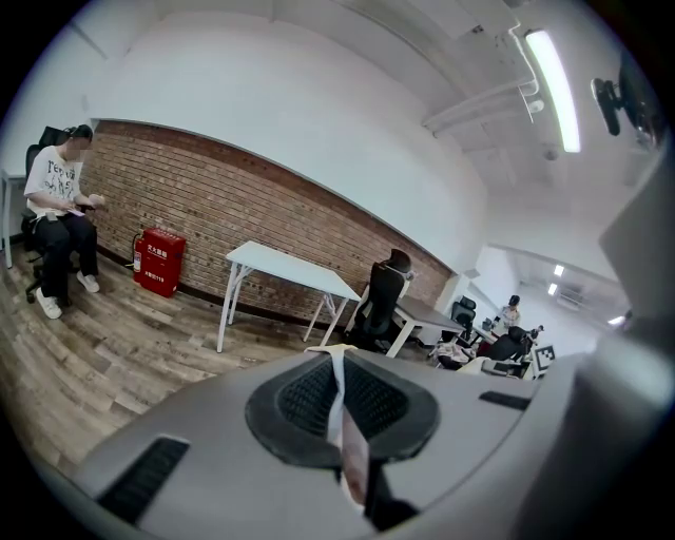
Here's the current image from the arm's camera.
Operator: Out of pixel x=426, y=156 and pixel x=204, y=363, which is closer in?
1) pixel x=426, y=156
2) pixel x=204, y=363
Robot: 2) pixel x=204, y=363
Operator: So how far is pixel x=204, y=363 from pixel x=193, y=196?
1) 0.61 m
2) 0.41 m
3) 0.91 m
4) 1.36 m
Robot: 4) 1.36 m
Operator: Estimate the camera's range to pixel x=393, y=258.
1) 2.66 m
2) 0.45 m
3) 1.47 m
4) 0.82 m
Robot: 3) 1.47 m
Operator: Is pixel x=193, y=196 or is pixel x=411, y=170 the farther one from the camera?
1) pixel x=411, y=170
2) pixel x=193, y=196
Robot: 1) pixel x=411, y=170
